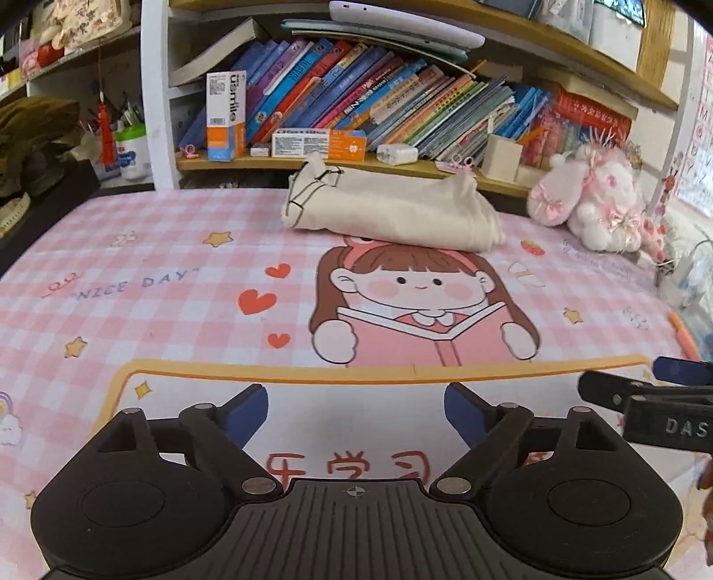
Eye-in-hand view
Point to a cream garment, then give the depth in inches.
392,212, 14 inches
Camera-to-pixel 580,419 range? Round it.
3 inches
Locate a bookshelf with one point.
356,102
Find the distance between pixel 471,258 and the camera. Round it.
14 inches
